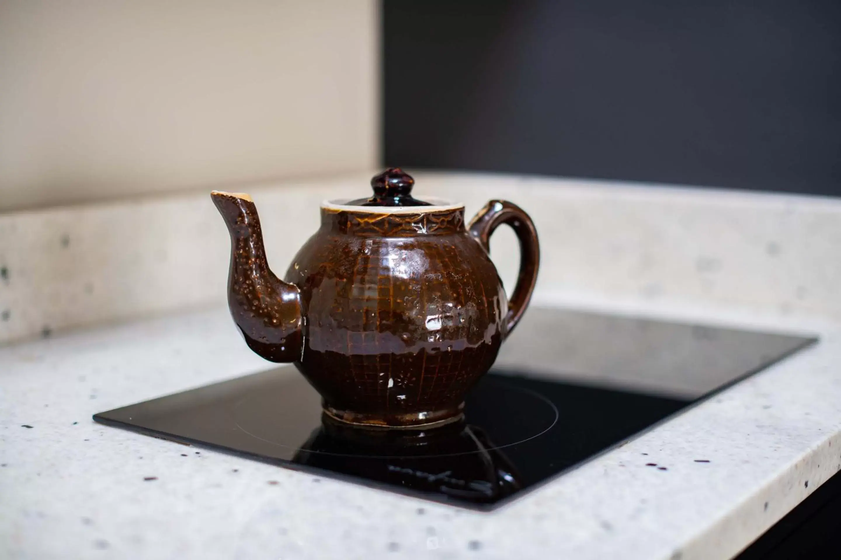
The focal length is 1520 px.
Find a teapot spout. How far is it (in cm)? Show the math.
Location: (259, 286)
Endpoints: (227, 192), (284, 360)
Apparent span = √((284 - 227)² + (360 - 192)²) = 177 px
True span ≈ 10.2 cm
Distance from the camera = focal length × true span / apparent span = 1520 × 10.2 / 177 = 87.6 cm
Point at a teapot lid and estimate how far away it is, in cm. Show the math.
Location: (391, 190)
Endpoints: (347, 202), (414, 184)
Apparent span = √((414 - 347)² + (202 - 184)²) = 69 px
True span ≈ 4.1 cm
Distance from the camera = focal length × true span / apparent span = 1520 × 4.1 / 69 = 90.3 cm
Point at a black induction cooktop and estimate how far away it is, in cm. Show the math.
Location: (507, 409)
Endpoints: (98, 419), (815, 338)
Apparent span = √((815 - 98)² + (419 - 338)²) = 722 px
True span ≈ 44.9 cm
Distance from the camera = focal length × true span / apparent span = 1520 × 44.9 / 722 = 94.5 cm
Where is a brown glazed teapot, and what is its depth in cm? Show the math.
Location: (382, 301)
Endpoints: (229, 291), (524, 309)
Apparent span = √((524 - 229)² + (309 - 291)²) = 296 px
True span ≈ 17.0 cm
Distance from the camera = focal length × true span / apparent span = 1520 × 17.0 / 296 = 87.3 cm
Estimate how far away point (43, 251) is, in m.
1.13
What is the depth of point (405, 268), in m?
0.86
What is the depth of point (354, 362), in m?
0.86
